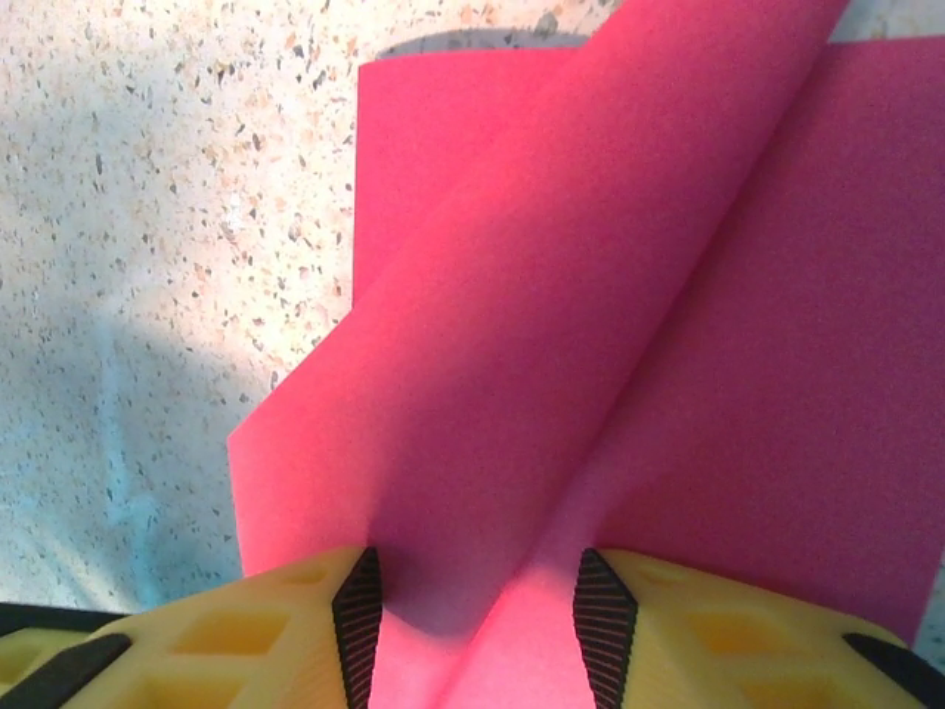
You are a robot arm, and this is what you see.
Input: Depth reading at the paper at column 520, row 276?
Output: 0.081 m.
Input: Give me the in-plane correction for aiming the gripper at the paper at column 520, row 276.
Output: Right by 0.005 m / up by 0.047 m.
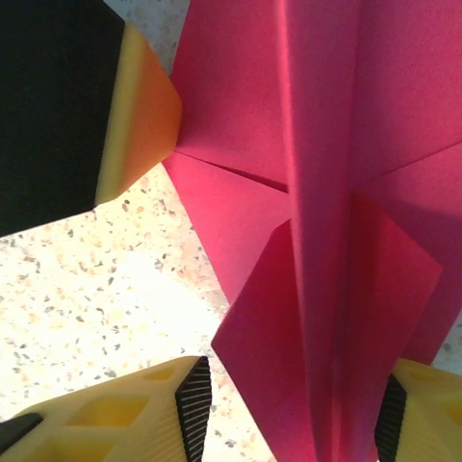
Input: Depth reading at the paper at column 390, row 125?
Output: 0.096 m.
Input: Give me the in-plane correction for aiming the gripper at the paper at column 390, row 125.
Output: Right by 0.026 m / up by 0.055 m.
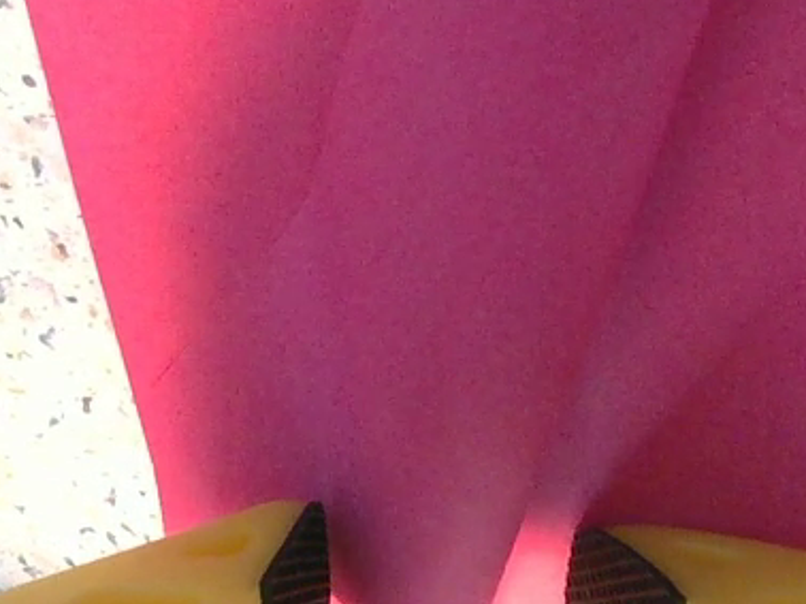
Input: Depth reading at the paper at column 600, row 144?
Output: 0.073 m.
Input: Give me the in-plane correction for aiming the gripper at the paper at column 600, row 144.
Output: Right by 0.011 m / up by 0.047 m.
